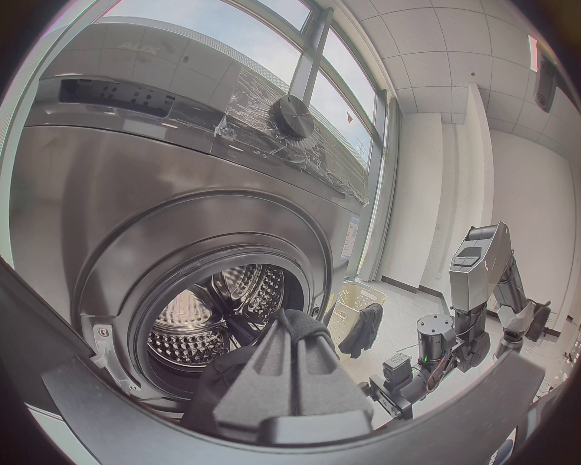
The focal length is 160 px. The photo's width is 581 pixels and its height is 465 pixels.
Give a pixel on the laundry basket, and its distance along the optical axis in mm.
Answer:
[353,298], 940 mm

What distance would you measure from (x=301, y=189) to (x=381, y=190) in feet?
6.829

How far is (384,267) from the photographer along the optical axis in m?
2.047

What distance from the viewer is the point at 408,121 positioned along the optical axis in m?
1.773

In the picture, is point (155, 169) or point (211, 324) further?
point (211, 324)

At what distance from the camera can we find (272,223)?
20.9cm

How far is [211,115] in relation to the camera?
10.9 centimetres

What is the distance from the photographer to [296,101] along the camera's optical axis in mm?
159

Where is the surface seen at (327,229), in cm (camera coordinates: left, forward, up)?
(-7.0, 28.6, 0.6)

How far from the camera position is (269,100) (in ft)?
0.482

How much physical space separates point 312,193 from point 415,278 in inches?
94.67

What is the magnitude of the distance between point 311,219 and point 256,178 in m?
0.118

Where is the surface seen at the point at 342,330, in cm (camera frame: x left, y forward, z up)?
(-23.9, 62.4, -44.8)

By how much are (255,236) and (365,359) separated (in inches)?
38.37

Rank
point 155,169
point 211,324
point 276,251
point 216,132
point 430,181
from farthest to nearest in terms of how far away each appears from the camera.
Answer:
1. point 430,181
2. point 211,324
3. point 276,251
4. point 216,132
5. point 155,169

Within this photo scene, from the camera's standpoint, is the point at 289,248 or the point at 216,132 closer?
the point at 216,132

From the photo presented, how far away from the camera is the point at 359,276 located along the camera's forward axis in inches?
79.13

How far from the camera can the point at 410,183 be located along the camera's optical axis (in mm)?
1818
